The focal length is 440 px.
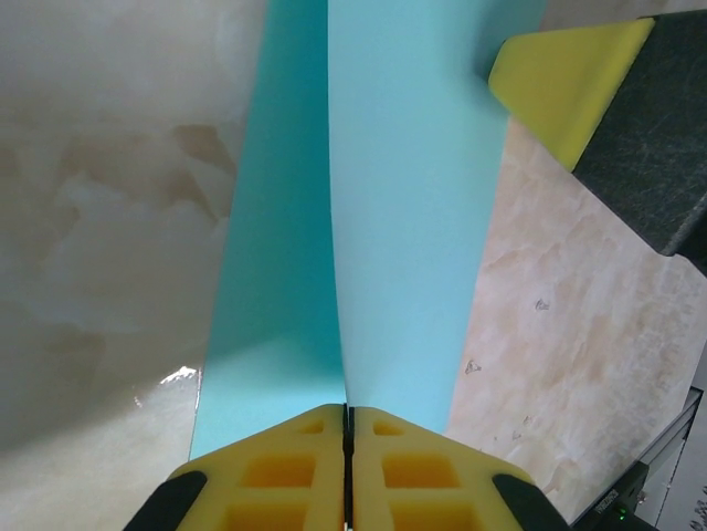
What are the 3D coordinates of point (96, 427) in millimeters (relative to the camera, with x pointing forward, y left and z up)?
(93, 54, -34)

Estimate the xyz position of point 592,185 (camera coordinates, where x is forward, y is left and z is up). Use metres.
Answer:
(0.110, -0.063, 0.021)

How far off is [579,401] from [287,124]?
274 mm

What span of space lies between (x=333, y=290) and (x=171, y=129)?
0.197ft

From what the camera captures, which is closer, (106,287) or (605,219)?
(106,287)

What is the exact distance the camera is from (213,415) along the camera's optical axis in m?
0.111

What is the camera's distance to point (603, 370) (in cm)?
29.8

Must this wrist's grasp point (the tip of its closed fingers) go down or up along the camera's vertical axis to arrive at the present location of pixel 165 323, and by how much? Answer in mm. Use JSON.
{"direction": "up", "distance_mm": 22}

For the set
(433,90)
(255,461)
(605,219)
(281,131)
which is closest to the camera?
(255,461)

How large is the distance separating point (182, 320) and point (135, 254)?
19 millimetres

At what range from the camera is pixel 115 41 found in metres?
0.077

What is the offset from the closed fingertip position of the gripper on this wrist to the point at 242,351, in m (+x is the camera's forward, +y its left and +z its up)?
(0.017, 0.027, 0.013)

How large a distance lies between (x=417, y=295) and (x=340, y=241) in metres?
0.041

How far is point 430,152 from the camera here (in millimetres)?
135

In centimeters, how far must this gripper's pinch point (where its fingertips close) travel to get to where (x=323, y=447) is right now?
2.4

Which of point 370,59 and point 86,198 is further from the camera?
point 370,59

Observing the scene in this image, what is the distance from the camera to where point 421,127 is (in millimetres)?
129

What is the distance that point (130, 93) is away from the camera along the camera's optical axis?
80 mm

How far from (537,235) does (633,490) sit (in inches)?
15.72

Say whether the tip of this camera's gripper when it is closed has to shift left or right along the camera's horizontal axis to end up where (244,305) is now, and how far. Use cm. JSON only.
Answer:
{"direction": "left", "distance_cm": 2.6}

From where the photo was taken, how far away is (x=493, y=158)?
15.5 cm

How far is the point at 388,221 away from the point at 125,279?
0.074m

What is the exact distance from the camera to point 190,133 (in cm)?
8.9

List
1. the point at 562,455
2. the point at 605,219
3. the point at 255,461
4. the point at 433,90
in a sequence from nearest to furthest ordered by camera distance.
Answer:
the point at 255,461 < the point at 433,90 < the point at 605,219 < the point at 562,455

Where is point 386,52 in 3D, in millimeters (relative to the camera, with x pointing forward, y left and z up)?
(114, -10, 57)

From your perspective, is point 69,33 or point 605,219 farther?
point 605,219

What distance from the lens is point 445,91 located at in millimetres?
131
